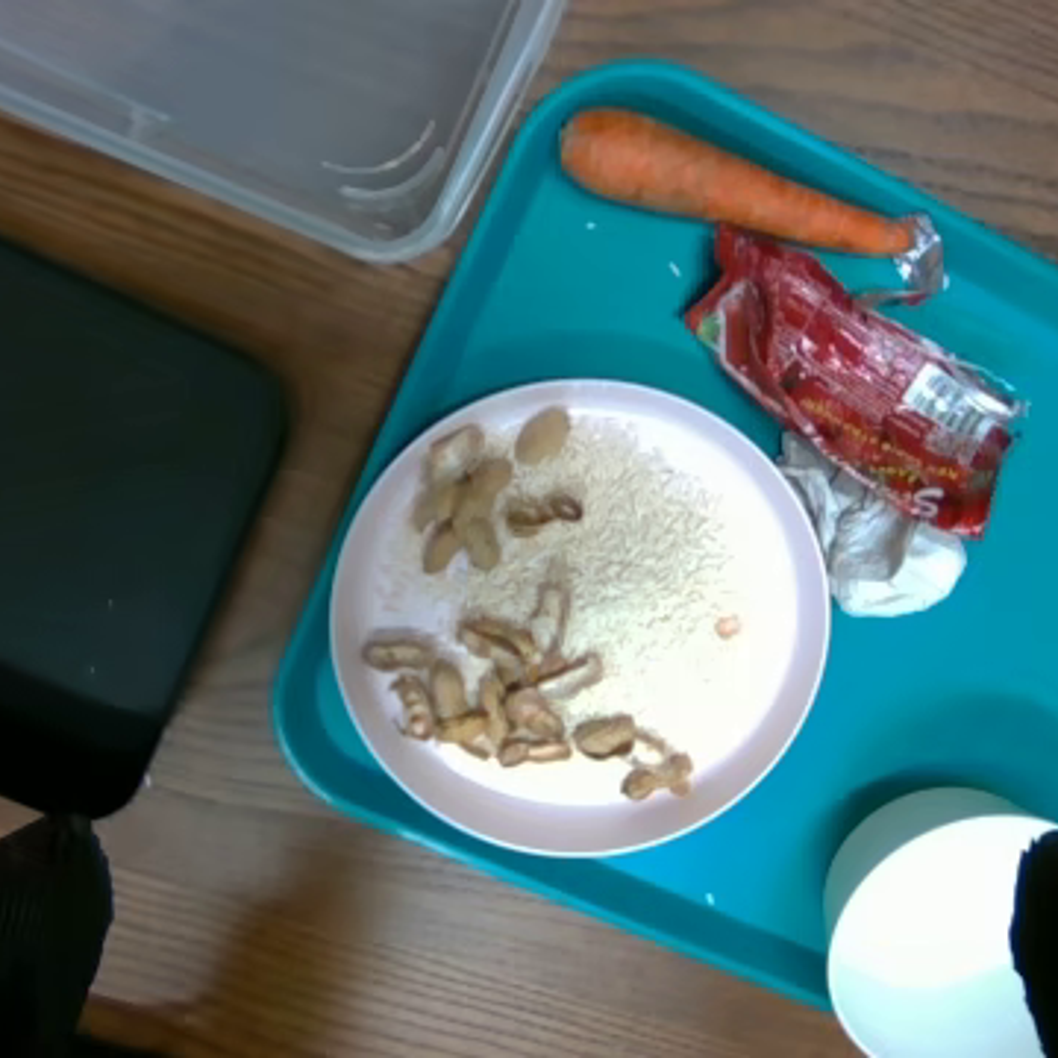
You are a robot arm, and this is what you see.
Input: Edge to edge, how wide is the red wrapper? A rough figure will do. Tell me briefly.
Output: The breadth of the red wrapper is about 54 mm.
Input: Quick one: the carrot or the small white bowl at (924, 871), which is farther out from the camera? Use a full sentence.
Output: Of the small white bowl at (924, 871) and the carrot, the one with the larger depth is the small white bowl.
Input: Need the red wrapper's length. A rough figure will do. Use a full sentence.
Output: The estimate for the length of the red wrapper is 122 mm.
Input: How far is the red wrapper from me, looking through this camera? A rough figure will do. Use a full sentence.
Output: Along the camera's viewing axis, the red wrapper is 346 mm out.
